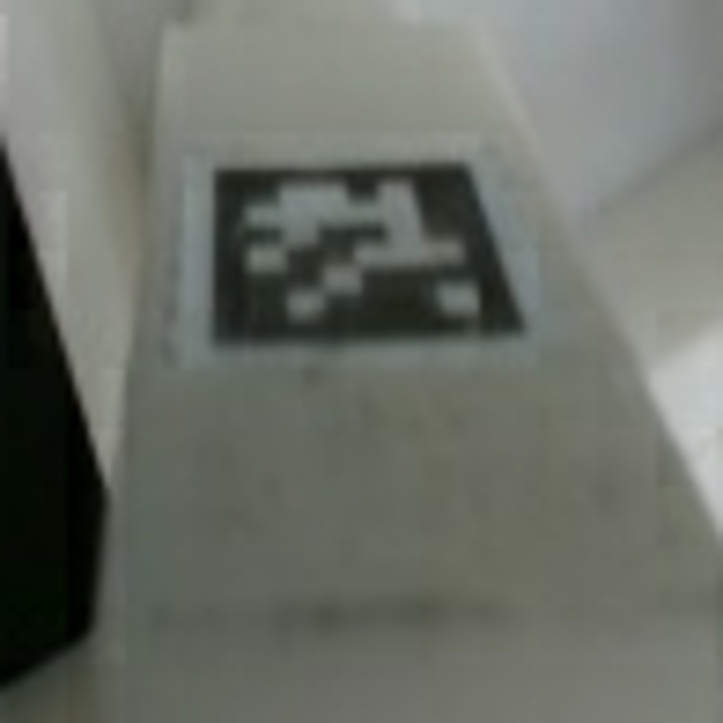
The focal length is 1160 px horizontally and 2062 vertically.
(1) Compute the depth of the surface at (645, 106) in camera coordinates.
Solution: About 14.5 centimetres from the camera.
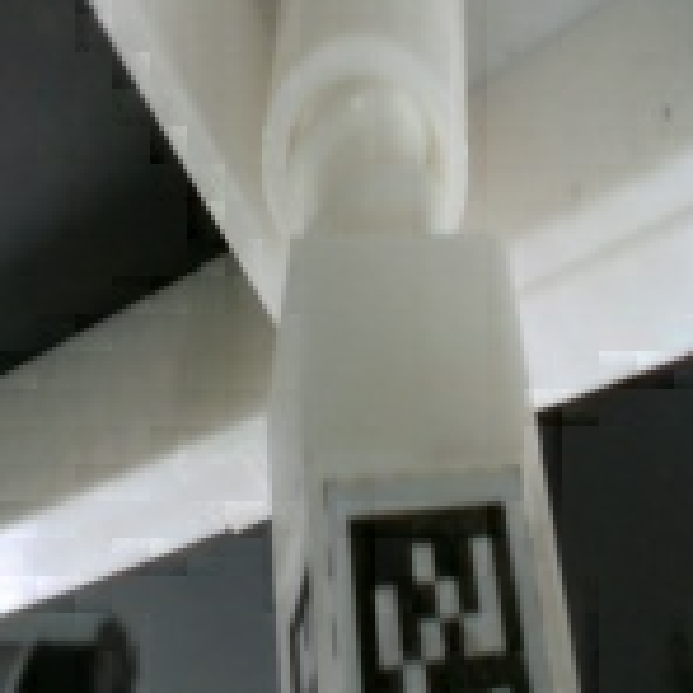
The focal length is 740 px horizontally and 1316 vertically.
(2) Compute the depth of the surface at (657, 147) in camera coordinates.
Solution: About 11.5 centimetres from the camera.
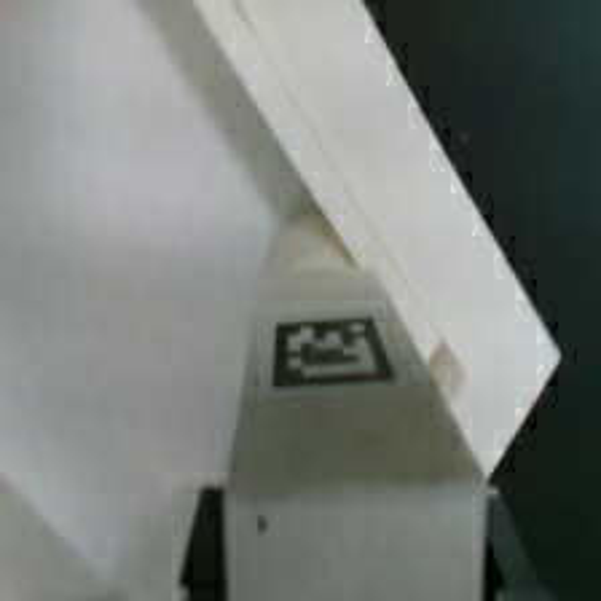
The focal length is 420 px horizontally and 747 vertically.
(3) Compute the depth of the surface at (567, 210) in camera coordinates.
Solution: About 14.4 centimetres from the camera.
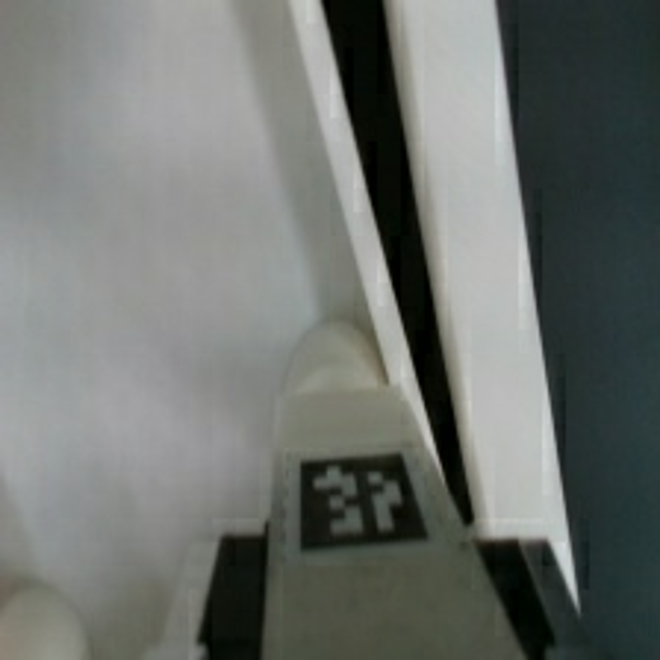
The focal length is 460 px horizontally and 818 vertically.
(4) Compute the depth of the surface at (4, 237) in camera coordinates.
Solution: About 14.1 centimetres from the camera.
